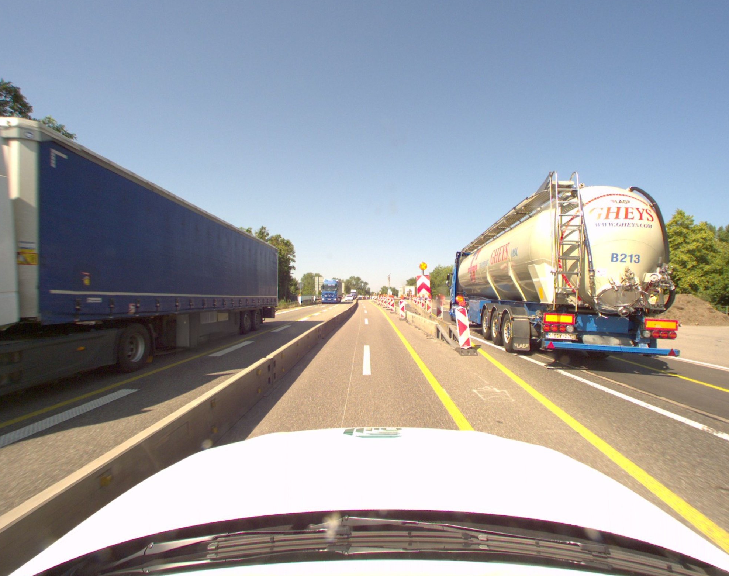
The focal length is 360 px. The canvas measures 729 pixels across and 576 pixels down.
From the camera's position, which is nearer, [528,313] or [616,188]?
[616,188]

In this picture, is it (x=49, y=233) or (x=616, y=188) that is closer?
(x=49, y=233)

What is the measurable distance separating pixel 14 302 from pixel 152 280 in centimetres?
310

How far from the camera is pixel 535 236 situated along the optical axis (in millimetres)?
7341

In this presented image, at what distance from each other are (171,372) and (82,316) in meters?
1.92

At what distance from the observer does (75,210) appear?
19.6 feet

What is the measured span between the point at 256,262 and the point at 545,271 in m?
11.6

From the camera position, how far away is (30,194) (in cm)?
514

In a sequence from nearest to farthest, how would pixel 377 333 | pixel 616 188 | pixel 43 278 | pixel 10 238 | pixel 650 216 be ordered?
1. pixel 10 238
2. pixel 43 278
3. pixel 650 216
4. pixel 616 188
5. pixel 377 333

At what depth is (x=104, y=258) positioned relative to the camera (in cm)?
644

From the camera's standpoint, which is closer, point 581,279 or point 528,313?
point 581,279

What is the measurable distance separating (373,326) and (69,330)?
1202cm

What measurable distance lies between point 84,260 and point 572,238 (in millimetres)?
8171

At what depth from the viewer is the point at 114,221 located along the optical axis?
6.69 m

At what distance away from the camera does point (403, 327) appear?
16451 mm

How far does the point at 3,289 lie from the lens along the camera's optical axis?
471cm

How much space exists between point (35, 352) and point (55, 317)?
0.58 meters

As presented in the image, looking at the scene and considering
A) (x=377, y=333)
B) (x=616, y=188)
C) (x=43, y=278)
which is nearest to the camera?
(x=43, y=278)

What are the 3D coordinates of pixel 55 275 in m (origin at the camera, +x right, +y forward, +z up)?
(-4.68, 5.48, 0.18)

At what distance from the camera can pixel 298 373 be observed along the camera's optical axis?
710 centimetres

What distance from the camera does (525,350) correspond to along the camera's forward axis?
799 cm

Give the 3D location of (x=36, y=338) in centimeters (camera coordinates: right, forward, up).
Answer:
(-468, 516, -72)

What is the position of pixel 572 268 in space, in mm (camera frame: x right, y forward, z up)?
(3507, 5981, 310)
